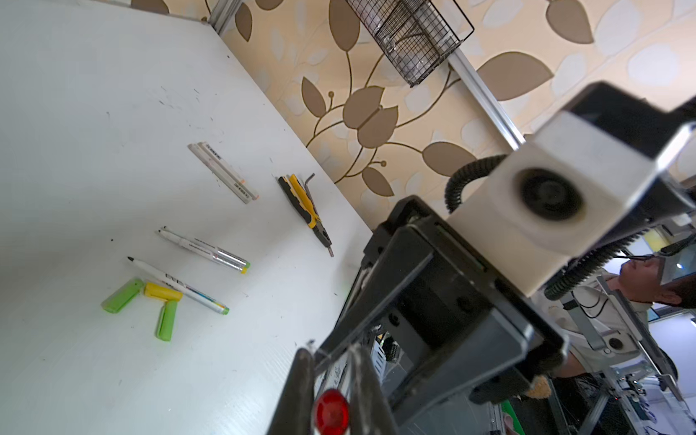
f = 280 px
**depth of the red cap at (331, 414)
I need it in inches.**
3.1 inches.

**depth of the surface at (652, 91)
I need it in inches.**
22.6 inches.

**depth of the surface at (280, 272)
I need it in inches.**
19.2 inches.

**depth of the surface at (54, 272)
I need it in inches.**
10.5 inches.

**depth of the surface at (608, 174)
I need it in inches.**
3.3 inches.

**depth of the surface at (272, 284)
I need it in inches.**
18.2 inches.

